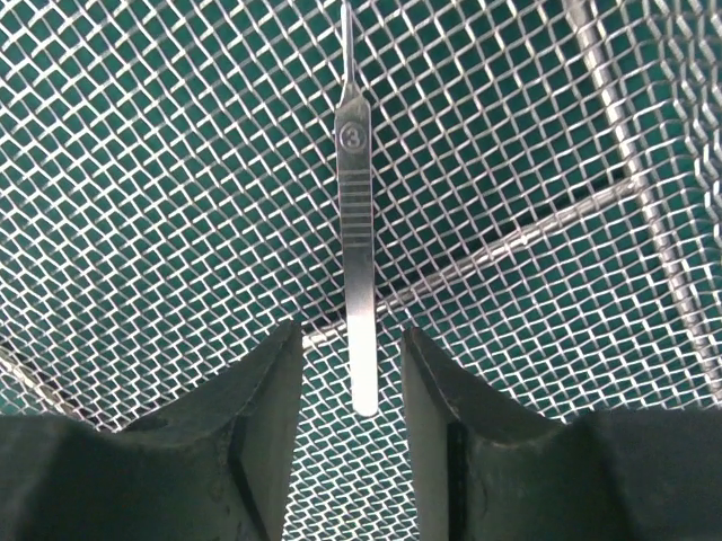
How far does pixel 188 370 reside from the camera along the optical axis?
0.173 metres

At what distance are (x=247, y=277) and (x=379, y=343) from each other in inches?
1.87

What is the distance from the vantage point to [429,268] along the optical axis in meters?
0.148

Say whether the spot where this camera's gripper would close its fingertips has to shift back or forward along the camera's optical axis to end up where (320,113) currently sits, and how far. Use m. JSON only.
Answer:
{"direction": "back", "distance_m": 0.021}

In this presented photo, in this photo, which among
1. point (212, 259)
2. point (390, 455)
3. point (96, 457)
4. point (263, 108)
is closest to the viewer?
point (96, 457)

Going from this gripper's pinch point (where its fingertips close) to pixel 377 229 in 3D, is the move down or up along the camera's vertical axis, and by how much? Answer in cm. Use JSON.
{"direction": "up", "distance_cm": 3.2}

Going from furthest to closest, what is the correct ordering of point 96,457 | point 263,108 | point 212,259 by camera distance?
point 212,259 → point 263,108 → point 96,457

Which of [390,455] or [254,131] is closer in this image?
[254,131]

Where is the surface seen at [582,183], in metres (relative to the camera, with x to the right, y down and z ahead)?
(0.060, -0.024, 0.131)

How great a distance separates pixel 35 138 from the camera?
0.444 ft

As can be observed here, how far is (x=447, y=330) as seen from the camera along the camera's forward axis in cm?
15.7

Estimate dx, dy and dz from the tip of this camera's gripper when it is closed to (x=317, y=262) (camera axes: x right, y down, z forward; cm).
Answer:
(-1.0, -2.2, -0.1)

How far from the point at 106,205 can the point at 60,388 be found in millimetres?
82

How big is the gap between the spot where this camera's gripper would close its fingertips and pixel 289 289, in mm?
24

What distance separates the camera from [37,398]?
0.604 feet

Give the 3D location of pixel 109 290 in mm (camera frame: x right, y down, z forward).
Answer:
(-82, 6, 159)

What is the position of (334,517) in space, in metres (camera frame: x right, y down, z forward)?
(-0.011, 0.107, 0.208)

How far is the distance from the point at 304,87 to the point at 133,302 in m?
0.091

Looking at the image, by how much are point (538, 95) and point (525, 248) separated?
4.3 cm

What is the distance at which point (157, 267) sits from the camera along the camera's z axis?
0.499 ft

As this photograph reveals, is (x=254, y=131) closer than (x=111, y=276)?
Yes

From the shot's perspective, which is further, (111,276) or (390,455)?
(390,455)

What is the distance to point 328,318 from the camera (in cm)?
15.8

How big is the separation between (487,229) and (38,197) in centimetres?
13.3

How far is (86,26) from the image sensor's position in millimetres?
121

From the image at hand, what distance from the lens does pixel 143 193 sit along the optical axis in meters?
0.141
